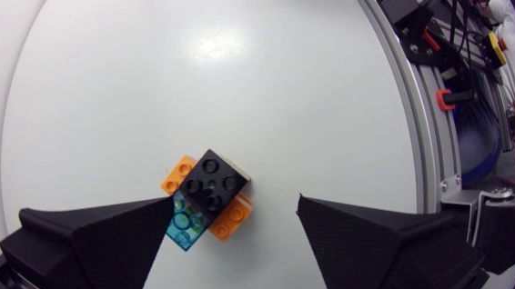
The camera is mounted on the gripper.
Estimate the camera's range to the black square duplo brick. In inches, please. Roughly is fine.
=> Around 5 in.
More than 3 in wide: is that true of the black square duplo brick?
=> No.
